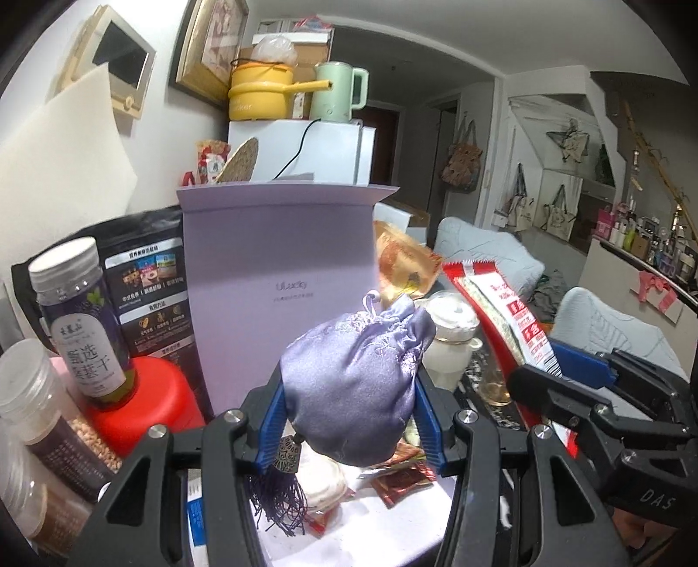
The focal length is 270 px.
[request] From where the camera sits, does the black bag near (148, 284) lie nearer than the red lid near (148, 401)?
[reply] no
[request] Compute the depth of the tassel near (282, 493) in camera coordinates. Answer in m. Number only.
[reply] 0.087
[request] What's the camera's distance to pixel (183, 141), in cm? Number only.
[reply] 54.2
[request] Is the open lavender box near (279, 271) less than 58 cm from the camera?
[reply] yes
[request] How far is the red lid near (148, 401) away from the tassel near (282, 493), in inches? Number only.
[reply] 5.5
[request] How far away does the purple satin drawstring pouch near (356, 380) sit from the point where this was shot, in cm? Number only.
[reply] 8.7
